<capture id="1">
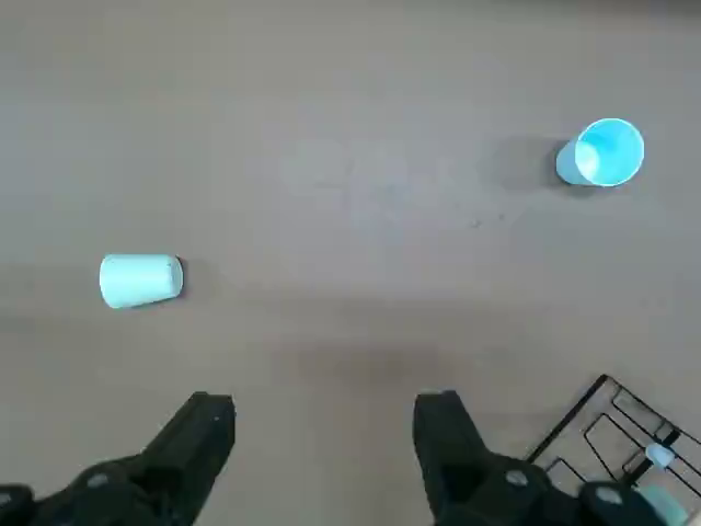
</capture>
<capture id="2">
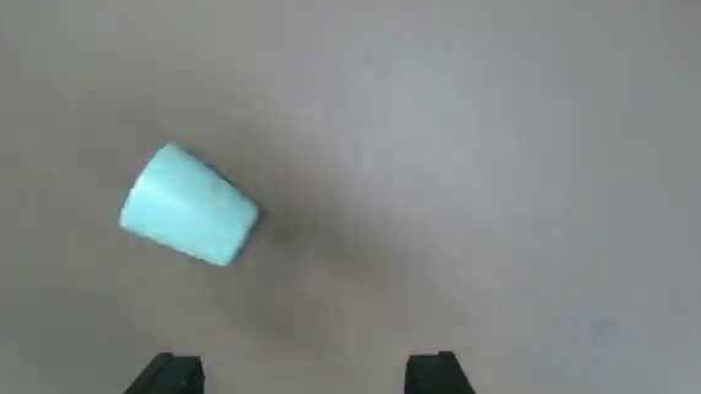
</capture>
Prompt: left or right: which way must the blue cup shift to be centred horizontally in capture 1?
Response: right

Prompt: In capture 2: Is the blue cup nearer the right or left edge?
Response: left

